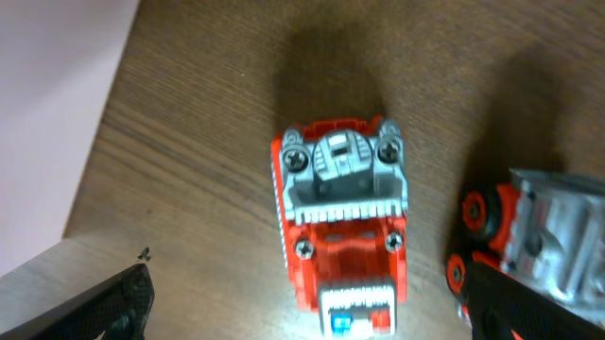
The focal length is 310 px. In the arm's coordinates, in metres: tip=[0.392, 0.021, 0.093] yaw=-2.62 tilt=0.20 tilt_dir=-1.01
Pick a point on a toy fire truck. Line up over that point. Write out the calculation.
Toy fire truck: at (338, 174)
Spot straight below the gripper: (300, 226)
Gap right in the image ≈ 0.016 m
Gap up in the image ≈ 0.024 m
Image right, in the arm's axes = (cos(yaw), sin(yaw)) = (cos(-2.62), sin(-2.62)) = (-0.867, -0.498)
Image up, in the arm's axes = (-sin(yaw), cos(yaw)) = (0.498, -0.867)
Move = gap right · image right + gap up · image up = 0.016 · (-0.867, -0.498) + 0.024 · (0.498, -0.867) = (-0.002, -0.029) m
Goal = tip + move = (0.392, 0.021) + (-0.002, -0.029) = (0.390, -0.008) m
Length of the move = √((-0.002)² + (-0.029)²) = 0.029 m
Lined up already (within 0.02 m)? 0.029 ≥ 0.02, so no
